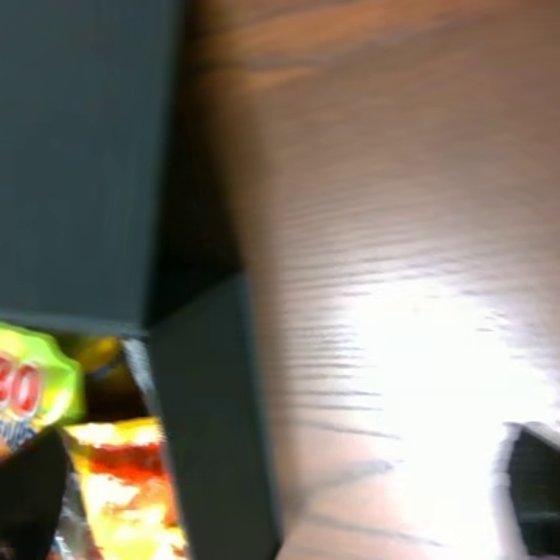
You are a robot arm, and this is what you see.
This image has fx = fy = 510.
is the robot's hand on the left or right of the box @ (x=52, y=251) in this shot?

right

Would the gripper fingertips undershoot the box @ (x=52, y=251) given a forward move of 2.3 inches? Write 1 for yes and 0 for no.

1

